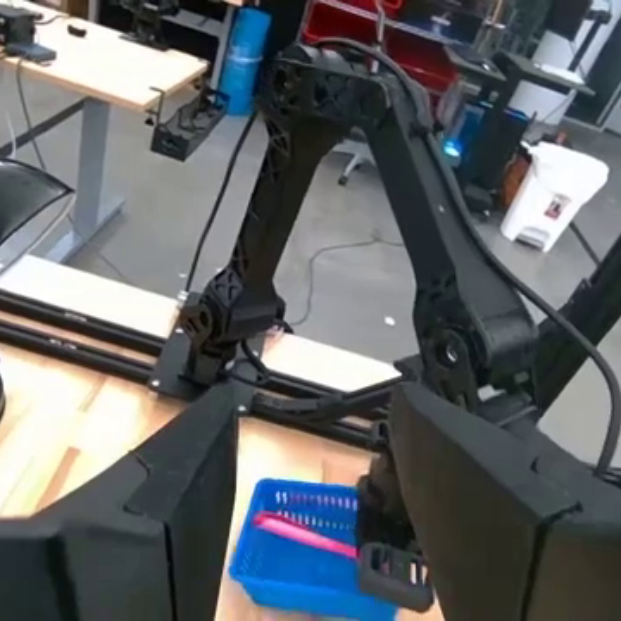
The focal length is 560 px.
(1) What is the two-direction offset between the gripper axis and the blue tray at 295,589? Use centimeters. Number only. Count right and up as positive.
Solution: 1.2, -32.4
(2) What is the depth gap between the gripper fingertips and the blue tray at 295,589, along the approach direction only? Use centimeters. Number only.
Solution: 26.9
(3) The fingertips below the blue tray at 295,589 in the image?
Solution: no
